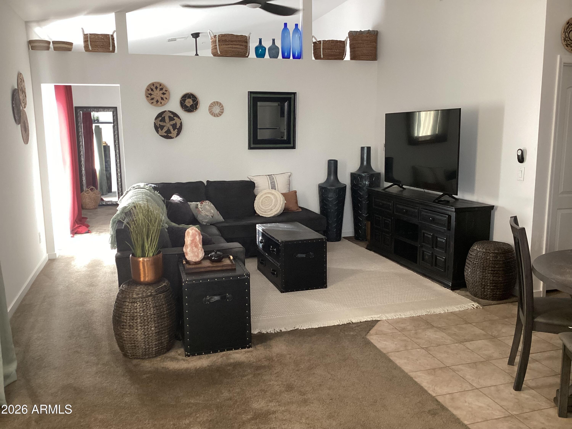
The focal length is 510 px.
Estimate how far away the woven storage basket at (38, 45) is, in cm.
593.7
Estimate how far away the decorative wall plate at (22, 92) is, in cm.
519.4
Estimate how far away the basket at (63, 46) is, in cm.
600.6
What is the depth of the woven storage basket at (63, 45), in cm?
600.6
